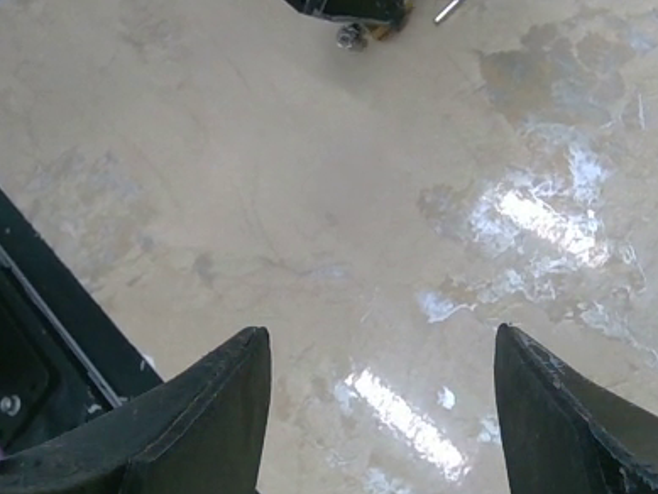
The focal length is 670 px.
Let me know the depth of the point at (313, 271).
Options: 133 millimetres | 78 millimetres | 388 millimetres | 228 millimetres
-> 388 millimetres
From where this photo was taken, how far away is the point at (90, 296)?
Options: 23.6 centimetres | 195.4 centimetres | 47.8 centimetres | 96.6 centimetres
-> 47.8 centimetres
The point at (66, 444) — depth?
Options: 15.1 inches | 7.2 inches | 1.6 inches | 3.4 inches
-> 3.4 inches
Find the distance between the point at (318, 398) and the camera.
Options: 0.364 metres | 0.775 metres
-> 0.364 metres
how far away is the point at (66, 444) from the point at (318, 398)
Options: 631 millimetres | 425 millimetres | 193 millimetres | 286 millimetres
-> 286 millimetres
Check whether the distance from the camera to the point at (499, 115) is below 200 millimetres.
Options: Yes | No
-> No
